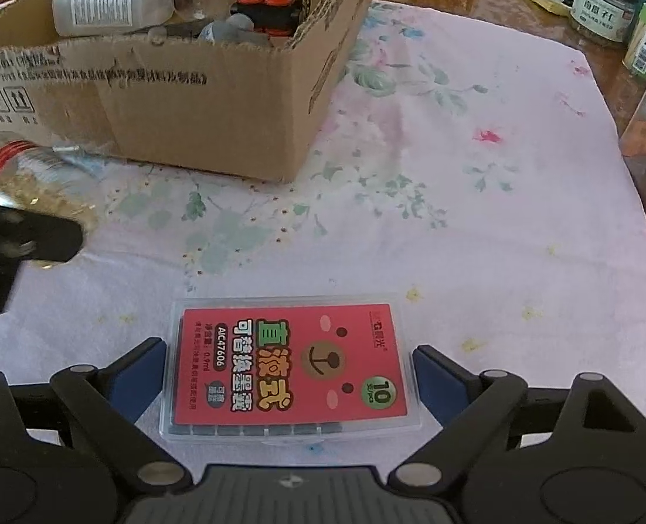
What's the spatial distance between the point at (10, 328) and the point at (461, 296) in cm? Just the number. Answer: 20.7
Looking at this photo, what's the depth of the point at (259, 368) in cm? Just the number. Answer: 13.3
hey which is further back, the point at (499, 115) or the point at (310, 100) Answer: point at (499, 115)
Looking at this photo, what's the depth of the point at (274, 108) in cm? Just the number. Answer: 16.9
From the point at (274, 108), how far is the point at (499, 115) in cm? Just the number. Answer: 17.0
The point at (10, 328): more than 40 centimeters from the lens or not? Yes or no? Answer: no
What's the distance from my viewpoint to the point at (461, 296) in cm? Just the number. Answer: 18.6
